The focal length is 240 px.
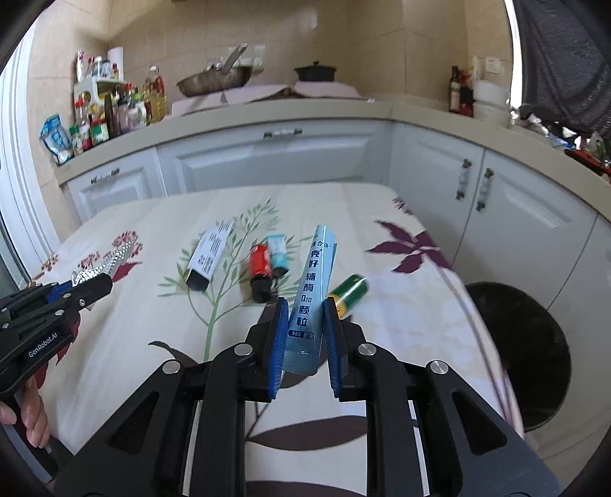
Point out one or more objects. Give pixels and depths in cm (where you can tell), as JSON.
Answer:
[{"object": "light blue sachet", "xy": [311, 294], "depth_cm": 12.0}, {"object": "black-lined bin", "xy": [523, 355]}, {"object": "white tube", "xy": [208, 256], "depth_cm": 24.3}, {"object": "green bottle", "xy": [349, 292], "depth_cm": 20.4}, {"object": "teal tube", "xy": [278, 254], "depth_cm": 26.9}, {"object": "red bottle", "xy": [261, 267], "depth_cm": 23.5}]

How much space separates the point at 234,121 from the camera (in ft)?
1.921

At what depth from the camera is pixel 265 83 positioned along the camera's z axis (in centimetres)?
98.0

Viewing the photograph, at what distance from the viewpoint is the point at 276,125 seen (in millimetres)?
639

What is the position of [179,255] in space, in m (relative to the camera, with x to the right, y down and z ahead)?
(-0.174, 0.012, 0.291)

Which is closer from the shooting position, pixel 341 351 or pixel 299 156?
pixel 341 351

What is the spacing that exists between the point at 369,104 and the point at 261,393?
0.829 m

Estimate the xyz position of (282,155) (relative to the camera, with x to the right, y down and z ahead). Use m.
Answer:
(-0.077, -0.286, 0.698)

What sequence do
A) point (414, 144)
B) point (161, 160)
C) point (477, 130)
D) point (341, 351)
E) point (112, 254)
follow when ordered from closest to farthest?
point (341, 351) < point (112, 254) < point (477, 130) < point (161, 160) < point (414, 144)

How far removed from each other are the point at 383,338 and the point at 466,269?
0.570 metres

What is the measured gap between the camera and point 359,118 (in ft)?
2.290

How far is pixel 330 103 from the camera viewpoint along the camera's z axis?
2.080 ft

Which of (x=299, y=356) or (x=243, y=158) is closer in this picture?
(x=299, y=356)

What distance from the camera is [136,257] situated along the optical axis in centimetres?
29.1

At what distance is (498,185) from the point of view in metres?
0.419

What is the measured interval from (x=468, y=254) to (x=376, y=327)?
55.5 centimetres

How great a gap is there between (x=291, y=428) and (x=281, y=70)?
1.332 meters

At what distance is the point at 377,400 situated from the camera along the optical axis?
0.054m
